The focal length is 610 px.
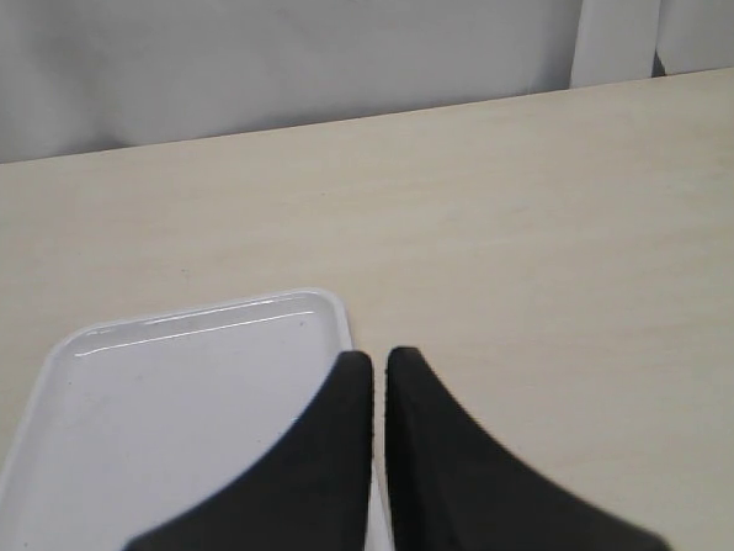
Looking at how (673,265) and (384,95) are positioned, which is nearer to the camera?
(673,265)

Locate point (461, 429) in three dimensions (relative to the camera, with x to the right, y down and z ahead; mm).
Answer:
(13, 21, 85)

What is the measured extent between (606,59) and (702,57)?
0.357ft

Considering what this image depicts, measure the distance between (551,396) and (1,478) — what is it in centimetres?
29.8

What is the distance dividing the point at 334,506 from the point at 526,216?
0.449 m

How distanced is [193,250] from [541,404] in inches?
11.63

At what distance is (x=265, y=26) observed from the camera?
0.605 meters

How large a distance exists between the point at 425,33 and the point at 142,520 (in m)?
0.519

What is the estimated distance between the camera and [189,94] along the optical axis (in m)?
0.644

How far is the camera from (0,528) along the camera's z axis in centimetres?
30.7

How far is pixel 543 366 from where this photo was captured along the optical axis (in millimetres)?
362

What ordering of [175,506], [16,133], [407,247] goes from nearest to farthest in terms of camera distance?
[175,506] → [407,247] → [16,133]

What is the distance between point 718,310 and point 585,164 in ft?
0.659

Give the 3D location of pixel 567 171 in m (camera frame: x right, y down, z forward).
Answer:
(0.177, -0.092, 0.538)

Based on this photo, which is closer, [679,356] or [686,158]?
[679,356]

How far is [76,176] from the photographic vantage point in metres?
0.623

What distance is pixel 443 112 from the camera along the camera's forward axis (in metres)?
0.665

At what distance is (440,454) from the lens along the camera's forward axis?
7.8 cm

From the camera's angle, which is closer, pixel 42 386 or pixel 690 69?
pixel 42 386

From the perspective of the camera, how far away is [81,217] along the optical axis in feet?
1.817

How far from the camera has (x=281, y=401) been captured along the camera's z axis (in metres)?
0.359

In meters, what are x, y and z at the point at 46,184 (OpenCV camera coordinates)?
(-0.328, -0.093, 0.617)

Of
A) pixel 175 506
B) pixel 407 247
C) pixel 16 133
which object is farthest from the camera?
pixel 16 133
